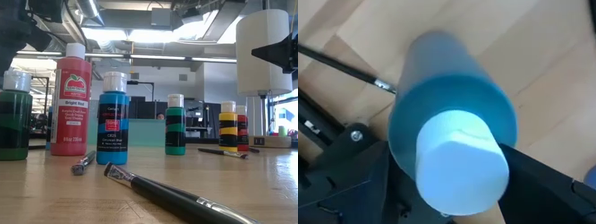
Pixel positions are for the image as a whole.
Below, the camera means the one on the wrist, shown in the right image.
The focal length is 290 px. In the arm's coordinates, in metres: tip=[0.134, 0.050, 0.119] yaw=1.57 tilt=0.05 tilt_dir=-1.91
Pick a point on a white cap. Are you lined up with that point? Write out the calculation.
White cap: pixel (454, 133)
Where the gripper would land: (439, 154)
Error right in the image ≈ 0.003 m
Error up in the image ≈ 0.018 m
Image right, in the arm's axes = (cos(yaw), sin(yaw)) = (cos(1.57), sin(1.57)) = (0.001, 1.000)
Image up, in the arm's axes = (-sin(yaw), cos(yaw)) = (-1.000, 0.001)
Move = error right × image right + error up × image up = 0.003 × (0.001, 1.000) + 0.018 × (-1.000, 0.001) = (-0.018, 0.003) m
Goal = tip + move = (0.134, 0.050) + (-0.018, 0.003) = (0.116, 0.053) m
Length of the move = √((-0.018)² + 0.003²) = 0.018 m
Lined up (within 0.02 m)? 0.018 < 0.02, so yes
